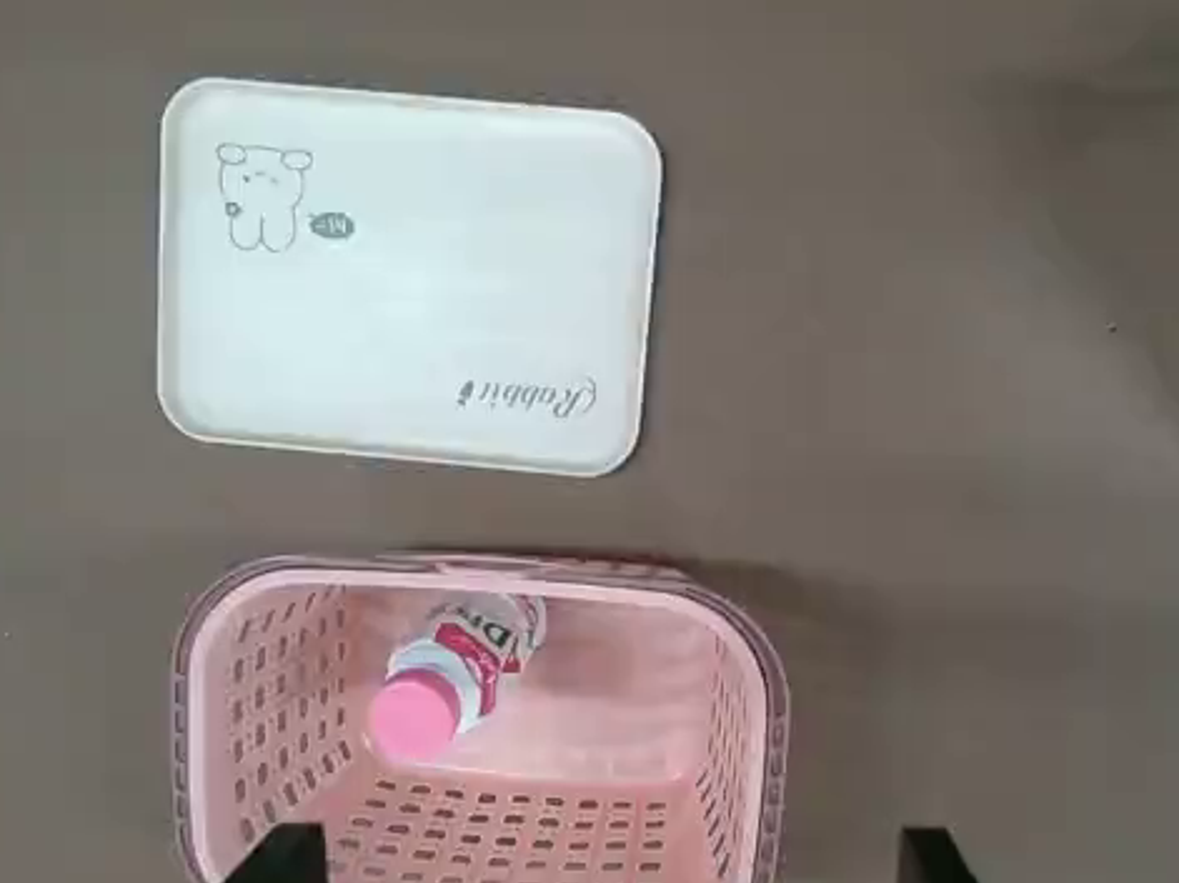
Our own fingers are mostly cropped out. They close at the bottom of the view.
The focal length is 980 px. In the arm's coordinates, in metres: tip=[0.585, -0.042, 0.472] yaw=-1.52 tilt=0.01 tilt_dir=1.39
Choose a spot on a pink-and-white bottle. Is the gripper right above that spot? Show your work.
Pink-and-white bottle: at (446, 679)
Going straight down, the gripper lands at: (679, 514)
Gap right in the image ~ -0.105 m
Gap up in the image ~ -0.057 m
Image right, in the arm's axes = (cos(yaw), sin(yaw)) = (cos(-1.52), sin(-1.52)) = (0.051, -0.999)
Image up, in the arm's axes = (-sin(yaw), cos(yaw)) = (0.999, 0.051)
Move = gap right * image right + gap up * image up = -0.105 * (0.051, -0.999) + (-0.057) * (0.999, 0.051) = (-0.062, 0.102) m
New position = tip + move = (0.585, -0.042) + (-0.062, 0.102) = (0.523, 0.060) m
Length of the move = sqrt((-0.062)**2 + 0.102**2) = 0.119 m
Lined up (within 0.02 m)? 0.119 >= 0.02, so no
